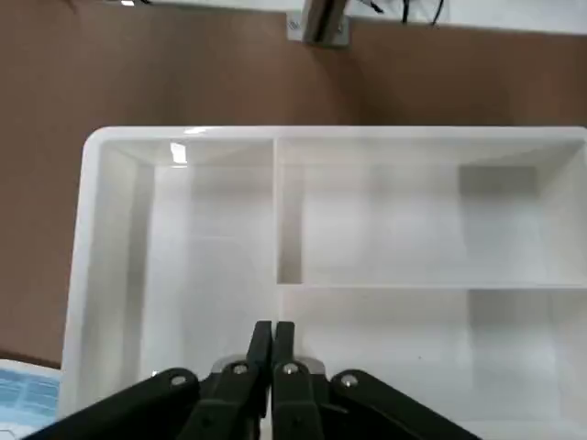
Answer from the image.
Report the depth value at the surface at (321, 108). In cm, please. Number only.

44.2

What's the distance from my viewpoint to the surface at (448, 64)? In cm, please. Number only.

46.7

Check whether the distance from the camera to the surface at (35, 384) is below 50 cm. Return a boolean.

true

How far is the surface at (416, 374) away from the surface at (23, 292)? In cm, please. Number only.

41.8

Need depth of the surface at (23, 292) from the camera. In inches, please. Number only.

15.4

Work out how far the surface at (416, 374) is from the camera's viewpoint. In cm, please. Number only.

18.8

